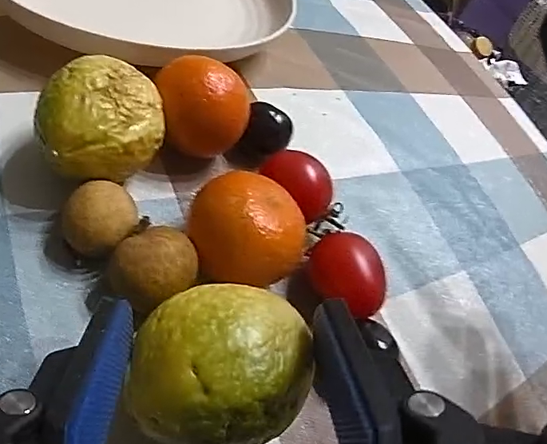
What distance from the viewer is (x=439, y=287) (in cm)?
22.2

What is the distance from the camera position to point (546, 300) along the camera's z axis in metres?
0.254

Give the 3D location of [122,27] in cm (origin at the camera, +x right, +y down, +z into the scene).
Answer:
(-8.0, -10.4, 24.0)

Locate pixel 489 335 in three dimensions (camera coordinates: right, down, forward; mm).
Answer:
(104, 56, 217)

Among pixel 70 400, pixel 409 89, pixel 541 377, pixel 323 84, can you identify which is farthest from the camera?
pixel 409 89

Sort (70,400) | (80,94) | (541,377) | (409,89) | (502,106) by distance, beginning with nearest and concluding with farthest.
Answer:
(70,400), (80,94), (541,377), (409,89), (502,106)

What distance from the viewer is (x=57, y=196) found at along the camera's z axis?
16.8 centimetres

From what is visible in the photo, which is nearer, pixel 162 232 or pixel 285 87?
pixel 162 232

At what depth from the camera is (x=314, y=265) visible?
18.0cm

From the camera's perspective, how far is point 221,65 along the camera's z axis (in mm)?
187

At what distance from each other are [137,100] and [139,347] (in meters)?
0.084

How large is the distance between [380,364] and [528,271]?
21.3 centimetres

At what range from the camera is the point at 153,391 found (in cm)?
10.5

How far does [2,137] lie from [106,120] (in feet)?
0.196

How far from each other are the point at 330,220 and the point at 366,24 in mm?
245

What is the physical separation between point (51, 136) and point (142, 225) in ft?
0.134

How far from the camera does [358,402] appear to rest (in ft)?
0.273

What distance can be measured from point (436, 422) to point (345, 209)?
159mm

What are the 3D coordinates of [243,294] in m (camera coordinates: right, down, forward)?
(-0.007, 0.018, 0.119)

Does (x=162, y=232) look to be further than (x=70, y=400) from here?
Yes

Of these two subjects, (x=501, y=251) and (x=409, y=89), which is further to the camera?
(x=409, y=89)

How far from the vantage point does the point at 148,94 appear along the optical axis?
161 millimetres

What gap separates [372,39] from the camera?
1.184ft
